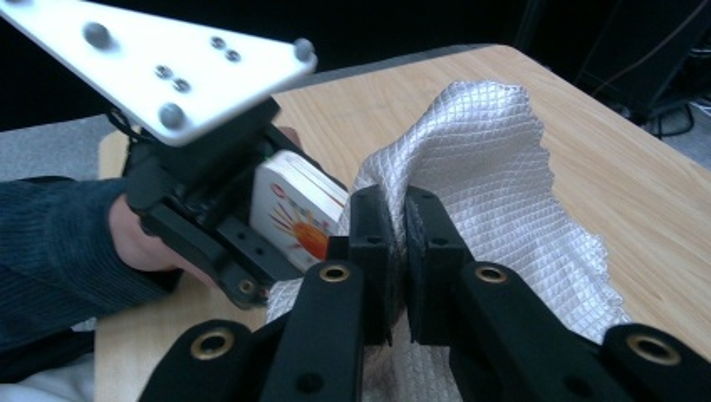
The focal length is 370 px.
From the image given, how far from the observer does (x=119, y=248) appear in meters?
0.199

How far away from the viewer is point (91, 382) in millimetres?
297

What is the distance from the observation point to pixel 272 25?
106.9 centimetres

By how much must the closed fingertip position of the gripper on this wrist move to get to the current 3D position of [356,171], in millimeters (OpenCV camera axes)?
(-7, -40, 270)

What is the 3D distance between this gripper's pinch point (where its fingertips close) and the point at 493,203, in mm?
65

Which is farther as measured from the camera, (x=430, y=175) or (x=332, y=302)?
(x=430, y=175)

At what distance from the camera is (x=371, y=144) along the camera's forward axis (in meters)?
0.412

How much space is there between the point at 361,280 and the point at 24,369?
15.43 inches

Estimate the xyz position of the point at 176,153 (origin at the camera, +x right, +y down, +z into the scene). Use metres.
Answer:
(-0.064, -0.018, 0.131)

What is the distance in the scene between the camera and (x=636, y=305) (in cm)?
28.5

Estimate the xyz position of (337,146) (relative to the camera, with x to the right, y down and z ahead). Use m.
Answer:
(-0.018, -0.062, 0.408)

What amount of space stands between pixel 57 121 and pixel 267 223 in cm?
138.0

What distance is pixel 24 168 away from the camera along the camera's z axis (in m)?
1.186

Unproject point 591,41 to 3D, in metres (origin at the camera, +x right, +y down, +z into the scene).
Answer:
(0.839, -0.569, 1.277)

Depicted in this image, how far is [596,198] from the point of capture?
1.190ft

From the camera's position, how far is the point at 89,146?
1.261 metres

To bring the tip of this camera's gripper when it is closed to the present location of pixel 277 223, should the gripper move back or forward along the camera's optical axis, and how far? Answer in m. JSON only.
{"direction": "forward", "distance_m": 0.030}

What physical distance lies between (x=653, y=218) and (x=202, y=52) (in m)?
0.412

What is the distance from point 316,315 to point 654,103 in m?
1.763

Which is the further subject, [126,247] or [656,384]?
[126,247]

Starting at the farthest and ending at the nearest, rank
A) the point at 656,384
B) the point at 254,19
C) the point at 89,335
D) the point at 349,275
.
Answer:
the point at 254,19, the point at 89,335, the point at 349,275, the point at 656,384

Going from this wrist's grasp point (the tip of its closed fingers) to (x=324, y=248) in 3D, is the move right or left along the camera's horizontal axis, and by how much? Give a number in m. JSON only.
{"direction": "left", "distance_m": 0.020}

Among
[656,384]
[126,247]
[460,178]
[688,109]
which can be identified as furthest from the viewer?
[688,109]

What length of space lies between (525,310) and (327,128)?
39.0 cm

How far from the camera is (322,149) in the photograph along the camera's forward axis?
15.93 inches

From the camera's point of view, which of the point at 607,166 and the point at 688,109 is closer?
the point at 607,166

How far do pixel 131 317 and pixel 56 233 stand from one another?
0.098 m
